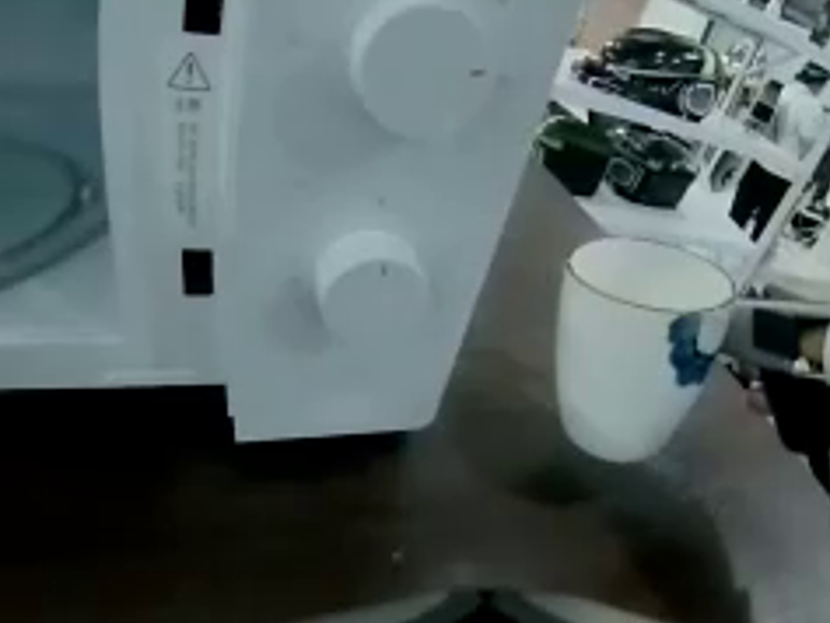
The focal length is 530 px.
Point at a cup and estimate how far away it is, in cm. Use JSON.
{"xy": [649, 330], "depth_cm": 23.3}
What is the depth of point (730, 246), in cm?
212.2
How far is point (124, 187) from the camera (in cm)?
15.8
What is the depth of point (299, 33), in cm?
12.1
